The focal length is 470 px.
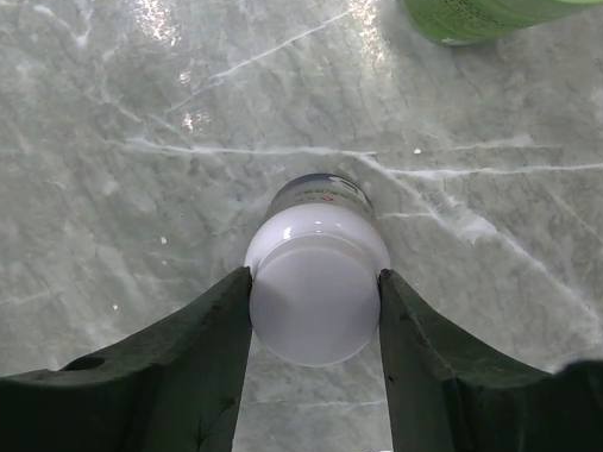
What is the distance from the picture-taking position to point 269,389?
248 millimetres

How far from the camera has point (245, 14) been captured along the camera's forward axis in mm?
195

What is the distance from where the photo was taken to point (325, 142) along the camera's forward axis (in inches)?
8.20

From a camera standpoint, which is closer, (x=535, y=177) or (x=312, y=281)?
(x=312, y=281)

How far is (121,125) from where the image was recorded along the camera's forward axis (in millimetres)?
212

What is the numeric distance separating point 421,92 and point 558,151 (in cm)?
6.9

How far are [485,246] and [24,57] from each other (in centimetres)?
22.3

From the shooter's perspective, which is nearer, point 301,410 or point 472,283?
point 472,283

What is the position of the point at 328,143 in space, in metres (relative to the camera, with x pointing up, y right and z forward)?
(0.037, 0.012, 0.208)

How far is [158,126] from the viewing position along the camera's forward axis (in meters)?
0.211

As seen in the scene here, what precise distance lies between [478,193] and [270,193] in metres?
0.096

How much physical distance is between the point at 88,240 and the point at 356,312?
15.1 centimetres

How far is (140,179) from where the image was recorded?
8.60 inches

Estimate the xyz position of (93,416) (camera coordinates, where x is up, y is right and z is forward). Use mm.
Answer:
(-21, -23, 53)

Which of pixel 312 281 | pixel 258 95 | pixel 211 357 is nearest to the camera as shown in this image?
pixel 211 357

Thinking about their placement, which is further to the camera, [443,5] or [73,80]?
[73,80]

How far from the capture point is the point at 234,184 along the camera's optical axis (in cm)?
21.7

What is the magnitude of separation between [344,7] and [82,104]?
121 millimetres

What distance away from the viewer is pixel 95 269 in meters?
0.233

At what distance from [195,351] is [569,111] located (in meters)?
0.191

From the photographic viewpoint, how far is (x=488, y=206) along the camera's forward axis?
21.2 centimetres

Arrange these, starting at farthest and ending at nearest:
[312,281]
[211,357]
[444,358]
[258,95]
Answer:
[258,95] > [312,281] > [211,357] > [444,358]

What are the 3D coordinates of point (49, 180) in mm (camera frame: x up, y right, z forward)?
(21, -116, 221)
